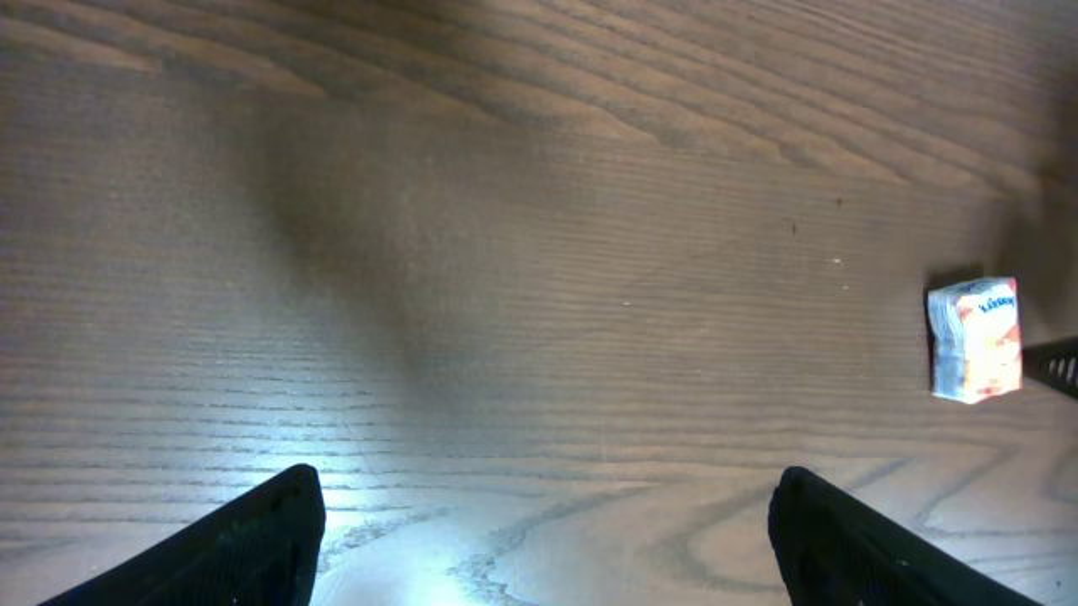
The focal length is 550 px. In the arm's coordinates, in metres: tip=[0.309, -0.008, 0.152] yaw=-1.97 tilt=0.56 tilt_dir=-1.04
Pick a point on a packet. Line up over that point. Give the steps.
Packet: pixel (971, 305)
Going straight down, the gripper lands at: (413, 369)
Gap right in the picture: about 0.335 m
Gap up in the picture: about 0.031 m
Picture right, in the arm's axes = (cos(yaw), sin(yaw)) = (cos(-1.97), sin(-1.97)) = (-0.389, -0.921)
Picture up, in the arm's axes = (-sin(yaw), cos(yaw)) = (0.921, -0.389)
Move = gap right * picture right + gap up * picture up = 0.335 * (-0.389, -0.921) + 0.031 * (0.921, -0.389) = (-0.102, -0.321) m
New position = tip + move = (0.309, -0.008) + (-0.102, -0.321) = (0.207, -0.329) m
Length of the move = sqrt((-0.102)^2 + (-0.321)^2) = 0.337 m
Lined up already (within 0.02 m)? 0.337 >= 0.02, so no
